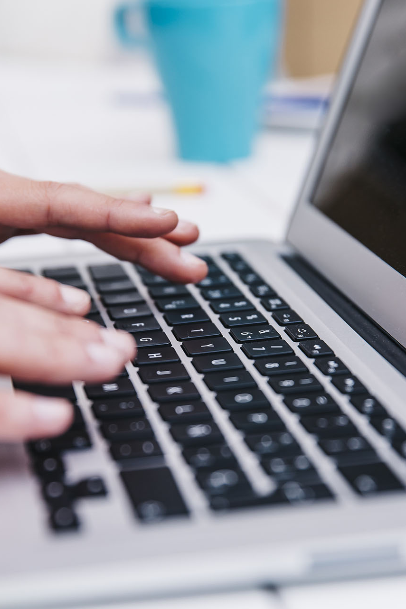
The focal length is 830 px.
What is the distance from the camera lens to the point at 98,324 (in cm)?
45

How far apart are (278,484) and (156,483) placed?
0.04 meters

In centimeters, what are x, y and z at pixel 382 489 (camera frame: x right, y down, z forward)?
(6, 6, 27)

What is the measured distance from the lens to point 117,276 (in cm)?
51

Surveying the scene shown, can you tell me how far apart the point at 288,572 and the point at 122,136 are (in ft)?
2.78

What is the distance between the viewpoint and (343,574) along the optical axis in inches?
10.4

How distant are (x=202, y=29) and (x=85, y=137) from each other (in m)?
0.28

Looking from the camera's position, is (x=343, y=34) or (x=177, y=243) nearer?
(x=177, y=243)

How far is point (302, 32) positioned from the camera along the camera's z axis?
2.21 m

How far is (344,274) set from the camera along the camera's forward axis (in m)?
0.48

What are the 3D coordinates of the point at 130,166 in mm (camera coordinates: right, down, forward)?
(-79, -148, 898)

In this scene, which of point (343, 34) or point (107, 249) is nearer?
point (107, 249)

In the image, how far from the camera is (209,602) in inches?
10.3

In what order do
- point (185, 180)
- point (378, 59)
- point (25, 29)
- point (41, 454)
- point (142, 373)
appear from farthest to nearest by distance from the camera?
point (25, 29) → point (185, 180) → point (378, 59) → point (142, 373) → point (41, 454)

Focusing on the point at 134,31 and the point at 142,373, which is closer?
the point at 142,373

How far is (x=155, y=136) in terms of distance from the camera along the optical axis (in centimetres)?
104

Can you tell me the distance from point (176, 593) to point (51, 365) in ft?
0.32

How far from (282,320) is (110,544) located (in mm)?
205

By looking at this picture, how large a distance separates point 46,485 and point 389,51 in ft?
1.24

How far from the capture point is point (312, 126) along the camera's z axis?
1.02m

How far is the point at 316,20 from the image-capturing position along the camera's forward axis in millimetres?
2201

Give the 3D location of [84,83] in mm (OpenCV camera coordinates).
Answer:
(-212, -394, 1487)

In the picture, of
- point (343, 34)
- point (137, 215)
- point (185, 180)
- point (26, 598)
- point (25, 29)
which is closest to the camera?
point (26, 598)
